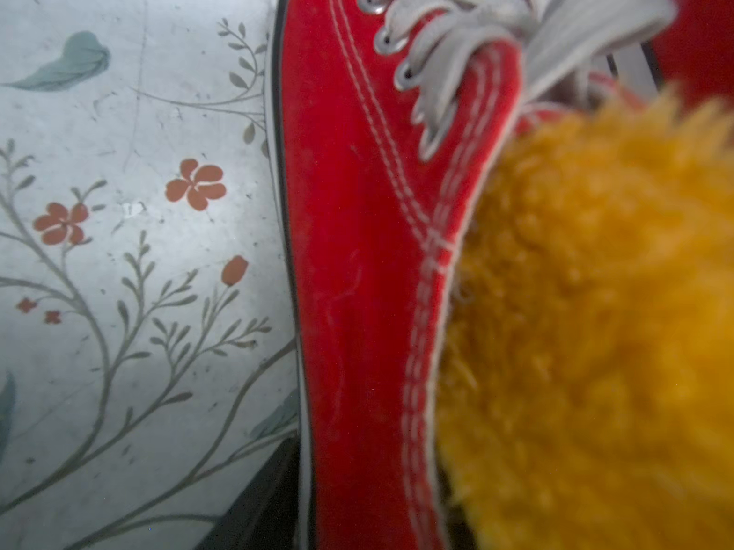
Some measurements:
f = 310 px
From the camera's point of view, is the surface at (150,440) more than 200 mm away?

No.

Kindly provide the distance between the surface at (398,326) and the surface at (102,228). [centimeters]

9.5 cm.

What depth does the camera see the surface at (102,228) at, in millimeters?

100 mm.

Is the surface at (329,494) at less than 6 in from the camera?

Yes.

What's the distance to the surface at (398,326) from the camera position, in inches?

2.4 in.

